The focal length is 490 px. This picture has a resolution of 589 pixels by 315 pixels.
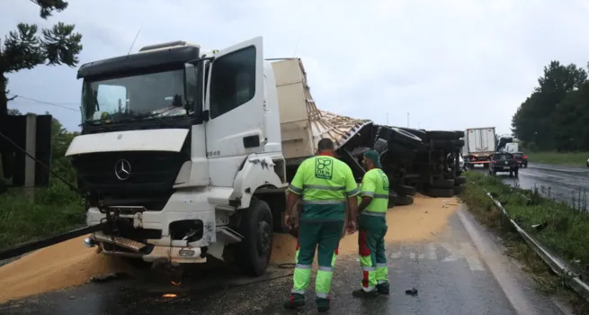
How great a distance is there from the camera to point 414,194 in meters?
13.7

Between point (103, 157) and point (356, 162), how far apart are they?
6028mm

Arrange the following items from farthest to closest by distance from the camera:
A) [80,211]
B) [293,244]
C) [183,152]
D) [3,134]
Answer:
[80,211] → [293,244] → [183,152] → [3,134]

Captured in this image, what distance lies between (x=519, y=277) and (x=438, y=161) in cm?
965

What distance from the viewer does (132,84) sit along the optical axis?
5.88m

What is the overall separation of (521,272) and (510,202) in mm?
5960

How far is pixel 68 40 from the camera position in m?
11.9

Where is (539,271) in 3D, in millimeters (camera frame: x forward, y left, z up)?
(6331, -3150, -1465)

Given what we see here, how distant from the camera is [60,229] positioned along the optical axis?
1031 centimetres

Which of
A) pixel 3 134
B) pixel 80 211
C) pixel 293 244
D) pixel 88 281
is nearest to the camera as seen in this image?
pixel 3 134

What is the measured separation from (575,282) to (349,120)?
22.7ft

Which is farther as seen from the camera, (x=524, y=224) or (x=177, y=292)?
(x=524, y=224)

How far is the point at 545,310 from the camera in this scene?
194 inches

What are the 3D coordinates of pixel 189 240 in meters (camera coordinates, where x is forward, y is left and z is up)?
(5.42, 1.16, -0.92)

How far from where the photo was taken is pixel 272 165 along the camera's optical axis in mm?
6882

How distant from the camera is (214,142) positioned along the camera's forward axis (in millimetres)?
5825

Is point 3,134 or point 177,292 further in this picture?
point 177,292

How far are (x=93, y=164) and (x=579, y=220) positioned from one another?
7.76 m

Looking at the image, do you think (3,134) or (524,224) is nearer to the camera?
(3,134)

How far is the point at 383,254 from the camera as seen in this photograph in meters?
5.82

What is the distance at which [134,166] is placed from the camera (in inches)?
214

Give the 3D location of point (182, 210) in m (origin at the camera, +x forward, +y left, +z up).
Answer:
(5.44, 1.24, -0.58)

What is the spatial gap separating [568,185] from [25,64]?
21.1 meters
